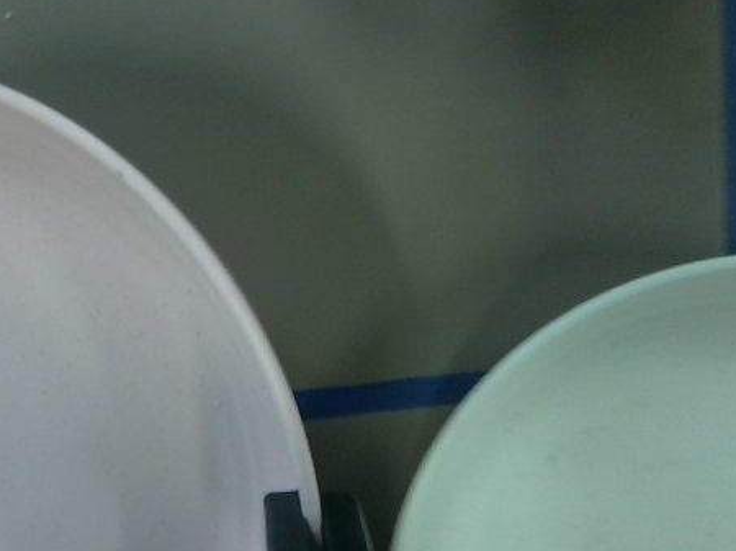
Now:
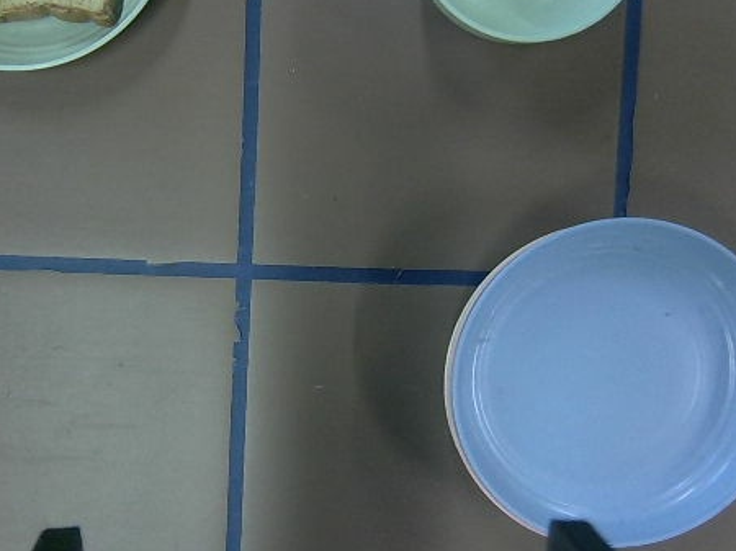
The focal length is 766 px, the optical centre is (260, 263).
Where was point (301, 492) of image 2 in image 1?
out of view
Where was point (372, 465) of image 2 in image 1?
out of view
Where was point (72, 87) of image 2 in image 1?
out of view
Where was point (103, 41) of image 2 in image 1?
out of view
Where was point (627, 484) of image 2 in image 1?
out of view
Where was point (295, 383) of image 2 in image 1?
out of view
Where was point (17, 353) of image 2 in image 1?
out of view
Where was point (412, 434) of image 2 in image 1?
out of view
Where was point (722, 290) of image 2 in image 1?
out of view
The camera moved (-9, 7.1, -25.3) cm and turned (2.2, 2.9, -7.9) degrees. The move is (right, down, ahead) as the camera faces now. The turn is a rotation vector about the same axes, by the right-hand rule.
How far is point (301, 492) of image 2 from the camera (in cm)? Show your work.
Match in image 1: out of view, so can't triangulate
Estimated depth ≈ 49.8 cm
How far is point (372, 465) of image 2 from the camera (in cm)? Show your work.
Match in image 1: out of view, so can't triangulate
Estimated depth ≈ 49.5 cm
